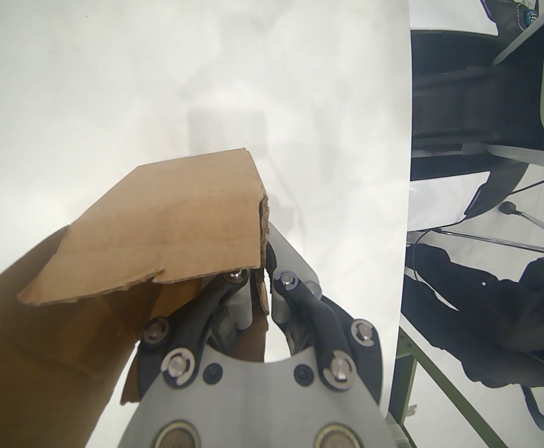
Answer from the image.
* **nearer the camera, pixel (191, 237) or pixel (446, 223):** pixel (191, 237)
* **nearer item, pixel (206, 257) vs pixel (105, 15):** pixel (206, 257)
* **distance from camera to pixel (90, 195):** 17.4 centimetres
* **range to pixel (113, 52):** 15.0 centimetres
